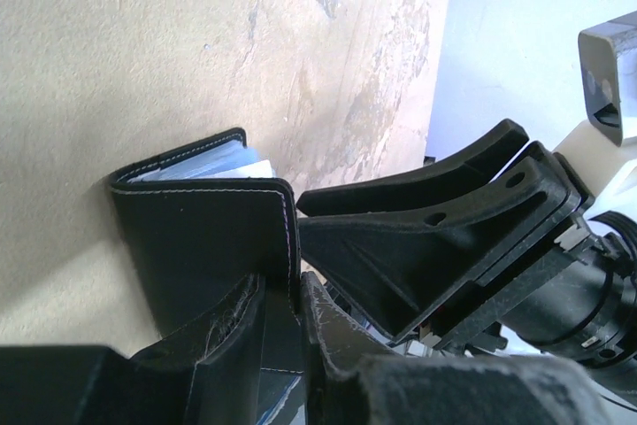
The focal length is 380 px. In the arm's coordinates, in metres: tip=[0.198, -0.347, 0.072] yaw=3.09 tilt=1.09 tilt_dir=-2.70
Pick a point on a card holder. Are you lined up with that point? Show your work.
Card holder: pixel (209, 227)
Spot straight below the gripper: (164, 240)
Gap right in the image ~ -0.015 m (as if seen from straight overhead; perspective puts the point's pixel right of the landing spot)
Gap up in the image ~ 0.023 m
Image right, in the arm's axes = (cos(yaw), sin(yaw)) = (cos(3.09), sin(3.09)) = (-0.999, 0.052)
Image up, in the arm's axes = (-sin(yaw), cos(yaw)) = (-0.052, -0.999)
Move = gap right * image right + gap up * image up = -0.015 * (-0.999, 0.052) + 0.023 * (-0.052, -0.999) = (0.014, -0.024) m
New position = tip + move = (0.198, -0.347) + (0.014, -0.024) = (0.212, -0.371) m
Length of the move = sqrt(0.014**2 + (-0.024)**2) = 0.028 m
Lined up (within 0.02 m)? 0.028 >= 0.02, so no
